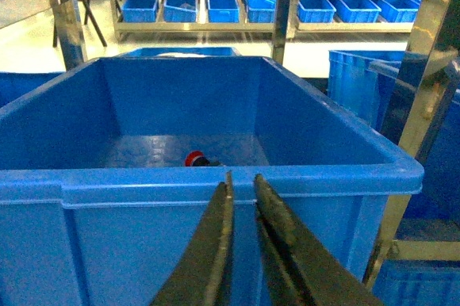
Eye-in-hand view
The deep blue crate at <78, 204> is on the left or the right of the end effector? Left!
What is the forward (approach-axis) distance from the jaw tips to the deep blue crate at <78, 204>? Looks like 66 millimetres.
